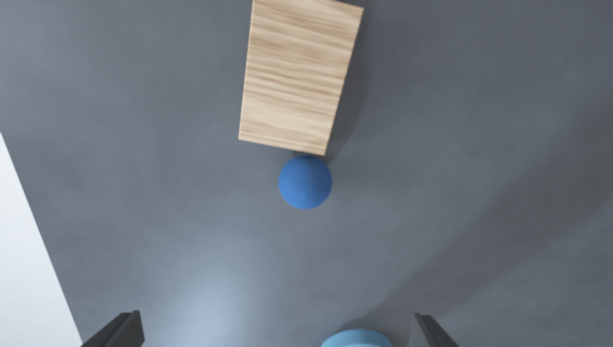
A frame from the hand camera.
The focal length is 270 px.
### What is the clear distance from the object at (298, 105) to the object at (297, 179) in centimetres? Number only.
0.6

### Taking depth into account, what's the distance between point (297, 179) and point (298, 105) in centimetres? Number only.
4.8

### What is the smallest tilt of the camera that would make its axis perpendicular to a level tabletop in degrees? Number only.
28

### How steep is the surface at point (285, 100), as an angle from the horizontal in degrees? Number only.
0

